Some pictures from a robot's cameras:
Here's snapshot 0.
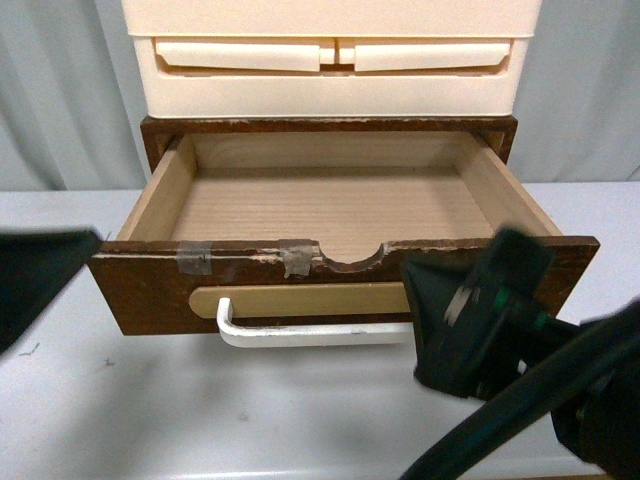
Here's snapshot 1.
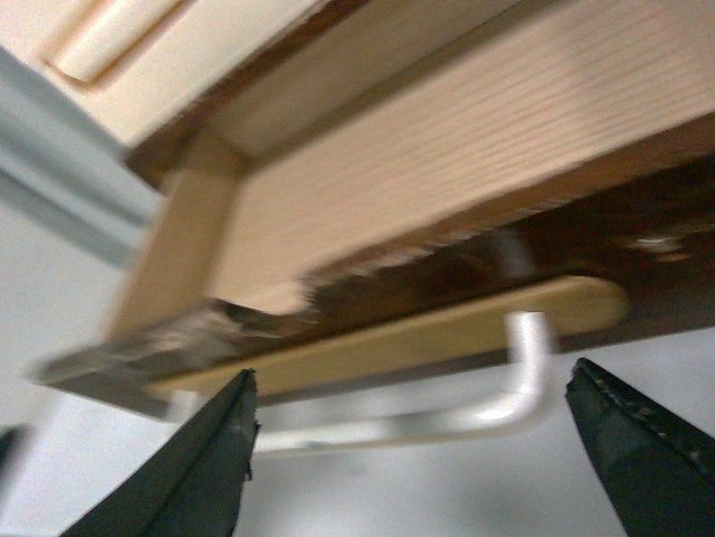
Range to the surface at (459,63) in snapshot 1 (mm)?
293 millimeters
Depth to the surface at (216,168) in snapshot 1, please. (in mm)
372 millimeters
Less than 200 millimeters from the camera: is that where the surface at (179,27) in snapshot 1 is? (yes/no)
no
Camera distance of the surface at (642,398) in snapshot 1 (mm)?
83 millimeters
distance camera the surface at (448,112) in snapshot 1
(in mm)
280 millimeters
